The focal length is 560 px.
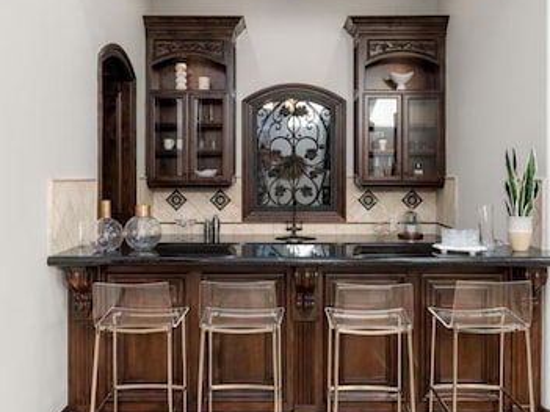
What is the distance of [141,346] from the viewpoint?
336cm

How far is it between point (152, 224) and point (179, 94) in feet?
6.94

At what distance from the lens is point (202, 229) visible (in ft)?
17.9

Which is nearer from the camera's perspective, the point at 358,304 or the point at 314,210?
the point at 358,304

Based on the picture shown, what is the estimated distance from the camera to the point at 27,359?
282 centimetres

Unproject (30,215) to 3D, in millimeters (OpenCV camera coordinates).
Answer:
(-1220, 42, 2842)

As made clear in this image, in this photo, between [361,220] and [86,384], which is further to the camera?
[361,220]

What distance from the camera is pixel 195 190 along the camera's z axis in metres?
5.50

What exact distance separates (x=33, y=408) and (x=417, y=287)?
83.9 inches

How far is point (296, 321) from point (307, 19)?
321 cm

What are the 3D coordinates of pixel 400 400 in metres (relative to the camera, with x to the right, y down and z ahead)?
(0.71, 1.09, 3.23)

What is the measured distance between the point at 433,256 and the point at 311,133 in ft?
8.38

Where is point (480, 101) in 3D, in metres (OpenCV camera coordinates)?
(1.60, -0.82, 4.28)

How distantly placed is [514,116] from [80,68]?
9.24ft

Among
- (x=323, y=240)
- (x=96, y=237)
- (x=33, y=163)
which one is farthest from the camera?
(x=323, y=240)

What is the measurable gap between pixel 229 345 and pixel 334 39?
3.25 meters

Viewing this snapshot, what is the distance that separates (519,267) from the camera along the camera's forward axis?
314 cm

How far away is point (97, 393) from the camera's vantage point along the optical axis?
3363mm

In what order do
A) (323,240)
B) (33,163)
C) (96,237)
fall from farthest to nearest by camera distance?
(323,240)
(96,237)
(33,163)

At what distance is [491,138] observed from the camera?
4.08m

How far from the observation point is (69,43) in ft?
10.9

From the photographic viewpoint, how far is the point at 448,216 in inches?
200

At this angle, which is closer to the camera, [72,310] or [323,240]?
[72,310]
